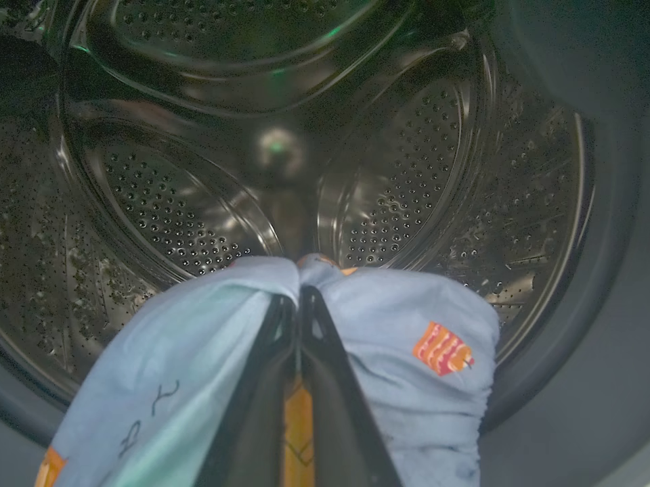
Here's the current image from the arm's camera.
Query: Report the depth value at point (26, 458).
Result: The camera is 15cm from point (26, 458).
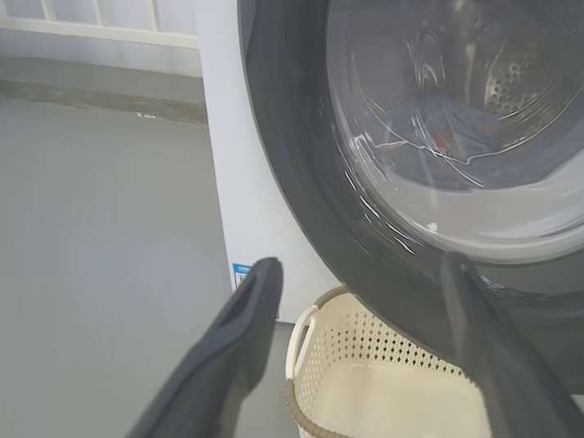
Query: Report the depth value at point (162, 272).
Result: The camera is 77cm from point (162, 272).
